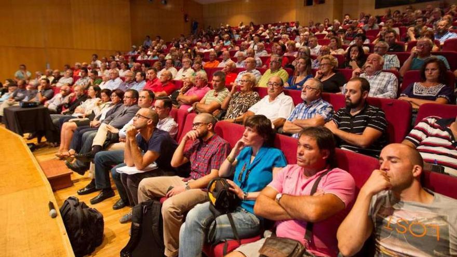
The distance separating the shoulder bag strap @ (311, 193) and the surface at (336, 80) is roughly 2.14 metres.
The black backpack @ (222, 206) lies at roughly 2.33 metres from the camera.
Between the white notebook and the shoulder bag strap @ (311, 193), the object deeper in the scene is the white notebook.
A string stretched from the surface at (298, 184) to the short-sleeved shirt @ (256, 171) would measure 0.36 metres.
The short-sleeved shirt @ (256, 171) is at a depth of 2.43 metres.
